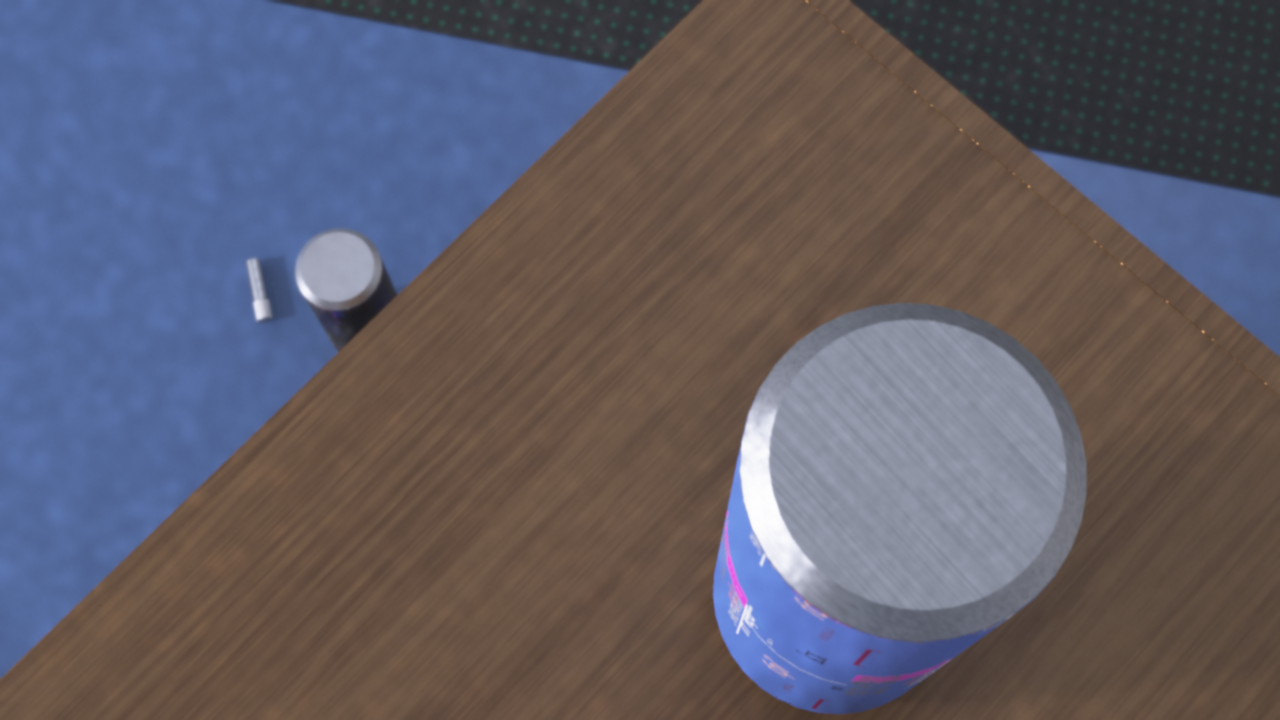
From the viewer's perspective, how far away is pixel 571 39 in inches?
90.71

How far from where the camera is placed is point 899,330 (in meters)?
0.273

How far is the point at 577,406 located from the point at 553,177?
0.187 feet

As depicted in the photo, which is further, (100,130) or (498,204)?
(100,130)

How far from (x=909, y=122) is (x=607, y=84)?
2.787 feet

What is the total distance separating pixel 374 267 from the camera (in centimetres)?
108.3

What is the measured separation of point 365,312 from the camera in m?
1.098

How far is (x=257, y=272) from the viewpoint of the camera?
3.980ft

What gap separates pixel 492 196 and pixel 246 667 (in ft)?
2.839

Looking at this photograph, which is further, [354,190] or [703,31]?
[354,190]

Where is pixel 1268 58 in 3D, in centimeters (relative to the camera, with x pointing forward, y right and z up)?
(229.0, 81.2, 39.0)

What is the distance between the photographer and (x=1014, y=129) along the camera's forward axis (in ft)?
7.430

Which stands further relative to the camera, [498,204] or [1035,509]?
[498,204]

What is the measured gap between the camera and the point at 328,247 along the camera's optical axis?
1.086 metres

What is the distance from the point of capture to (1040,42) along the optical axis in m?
2.298

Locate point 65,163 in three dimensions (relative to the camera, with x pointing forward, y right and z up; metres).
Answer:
(1.248, -0.404, 0.138)

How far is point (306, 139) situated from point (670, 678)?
922 millimetres
